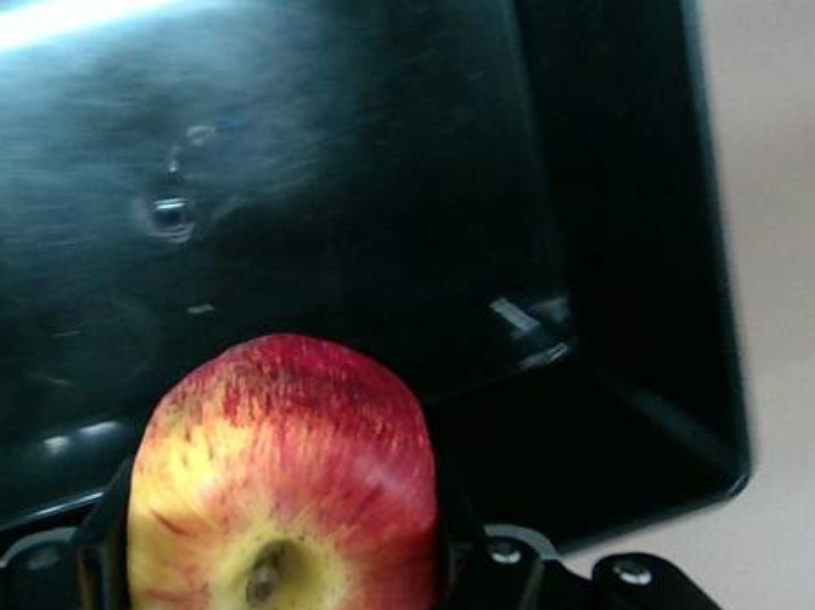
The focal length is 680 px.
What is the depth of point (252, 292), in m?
0.278
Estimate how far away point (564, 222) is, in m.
0.281
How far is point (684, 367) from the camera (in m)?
0.231
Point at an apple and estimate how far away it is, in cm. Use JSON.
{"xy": [284, 504], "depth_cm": 12.2}
